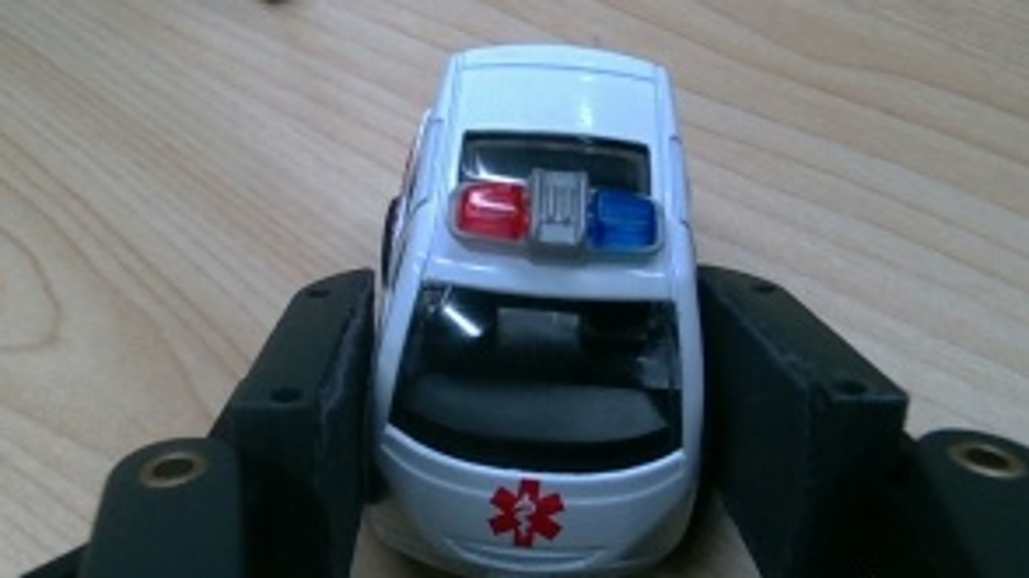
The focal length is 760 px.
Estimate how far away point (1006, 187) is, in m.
0.131
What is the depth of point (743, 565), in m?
0.101
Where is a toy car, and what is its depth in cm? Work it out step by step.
Location: (537, 394)
Edges: (383, 315), (694, 315)
Apparent size = 694 - 383 = 311 px
Physical size ~ 3.3 cm
Distance = focal length * physical size / apparent size = 760 * 3.3 / 311 = 8.1 cm
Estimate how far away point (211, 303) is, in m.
0.123
